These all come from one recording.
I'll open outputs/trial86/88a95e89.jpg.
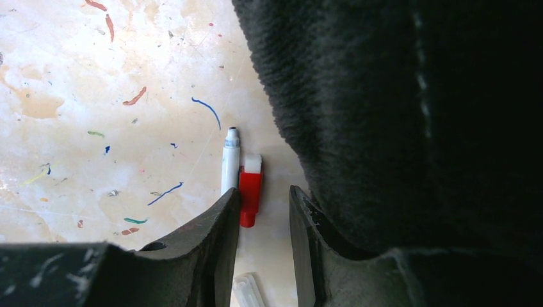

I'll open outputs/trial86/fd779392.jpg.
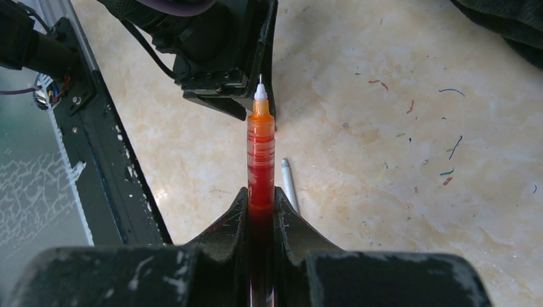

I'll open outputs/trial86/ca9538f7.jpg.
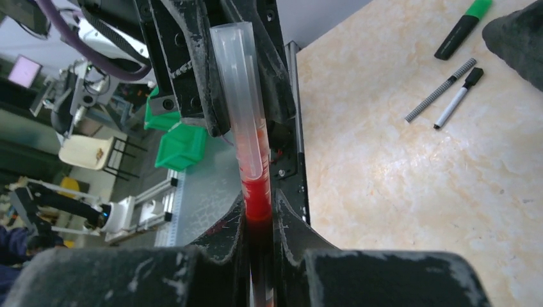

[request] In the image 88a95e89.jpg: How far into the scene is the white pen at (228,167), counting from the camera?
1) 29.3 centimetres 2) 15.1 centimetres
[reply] 2) 15.1 centimetres
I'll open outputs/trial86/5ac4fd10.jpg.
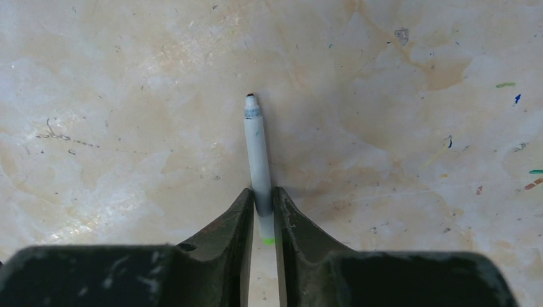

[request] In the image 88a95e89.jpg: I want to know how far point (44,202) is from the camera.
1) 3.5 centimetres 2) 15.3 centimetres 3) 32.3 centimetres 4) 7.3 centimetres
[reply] 2) 15.3 centimetres
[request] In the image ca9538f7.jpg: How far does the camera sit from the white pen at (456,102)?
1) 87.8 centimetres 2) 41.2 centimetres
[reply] 2) 41.2 centimetres
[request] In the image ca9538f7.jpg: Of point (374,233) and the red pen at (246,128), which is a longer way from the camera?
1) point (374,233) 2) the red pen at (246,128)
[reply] 1) point (374,233)
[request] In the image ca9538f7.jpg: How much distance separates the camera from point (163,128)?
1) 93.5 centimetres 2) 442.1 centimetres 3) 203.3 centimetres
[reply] 1) 93.5 centimetres
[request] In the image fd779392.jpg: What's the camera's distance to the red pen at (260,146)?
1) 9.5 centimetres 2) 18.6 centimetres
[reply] 1) 9.5 centimetres
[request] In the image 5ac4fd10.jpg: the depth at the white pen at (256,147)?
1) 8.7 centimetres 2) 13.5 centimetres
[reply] 2) 13.5 centimetres
